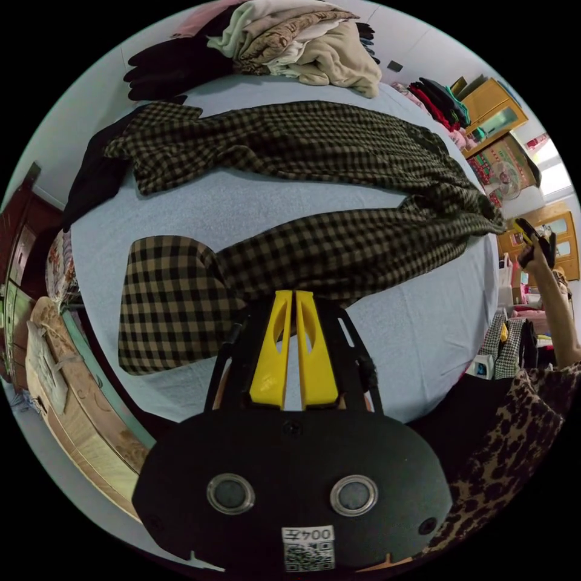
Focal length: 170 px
[request] Tell me the distance between the camera and the spot at <364, 156>. (in inches)
[reply] 8.2 inches.
[request] Compute the depth difference, the spot at <426, 190> minus the spot at <299, 159>. (in inches)
[reply] 1.6 inches.
[request] Depth of the spot at <396, 304> from the viewer in inches?
[reply] 8.7 inches.
[request] Is the spot at <207, 180> or the spot at <429, 300> the nearer one?
[reply] The spot at <207, 180>.
